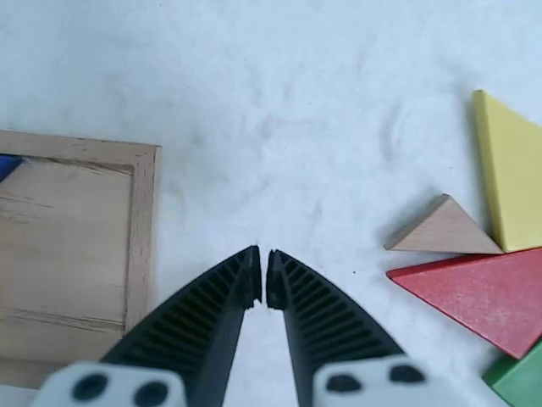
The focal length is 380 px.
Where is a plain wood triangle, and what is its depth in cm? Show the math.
Pixel: (445, 228)
Endpoints: (443, 251), (446, 194)
Size in the image = √((446 − 443)² + (251 − 194)²) = 57 px
Physical size ≈ 2.3 cm
Distance from the camera = focal length × physical size / size in the image = 380 × 2.3 / 57 = 15.3 cm
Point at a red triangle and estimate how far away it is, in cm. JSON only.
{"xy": [489, 292], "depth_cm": 16.0}
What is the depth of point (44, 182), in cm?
17.4
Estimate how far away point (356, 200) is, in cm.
16.6
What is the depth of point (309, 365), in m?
0.08
